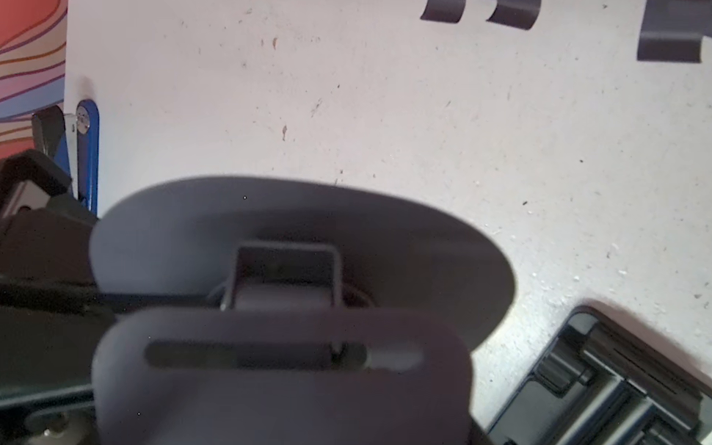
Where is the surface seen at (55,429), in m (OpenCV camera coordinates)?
(-0.068, 0.043, 0.110)

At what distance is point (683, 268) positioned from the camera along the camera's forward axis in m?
0.270

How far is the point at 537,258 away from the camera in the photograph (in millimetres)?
303

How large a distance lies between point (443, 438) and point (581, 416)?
0.762ft

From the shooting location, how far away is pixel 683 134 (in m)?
0.255

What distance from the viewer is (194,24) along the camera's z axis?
0.403 meters

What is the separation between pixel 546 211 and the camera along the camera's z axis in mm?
295

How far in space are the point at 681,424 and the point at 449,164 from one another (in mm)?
159

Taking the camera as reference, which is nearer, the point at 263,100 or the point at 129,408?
the point at 129,408

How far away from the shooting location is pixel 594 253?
28.8 centimetres

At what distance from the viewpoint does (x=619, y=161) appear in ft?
0.891

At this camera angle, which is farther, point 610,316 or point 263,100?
point 263,100

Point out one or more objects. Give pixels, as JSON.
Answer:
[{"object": "phone stand", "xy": [279, 400]}]

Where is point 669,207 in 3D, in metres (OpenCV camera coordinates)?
(0.150, -0.010, 0.266)

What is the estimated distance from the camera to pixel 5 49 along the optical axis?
50.9 centimetres

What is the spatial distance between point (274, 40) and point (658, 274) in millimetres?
276

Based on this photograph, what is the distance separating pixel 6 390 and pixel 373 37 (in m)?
0.280
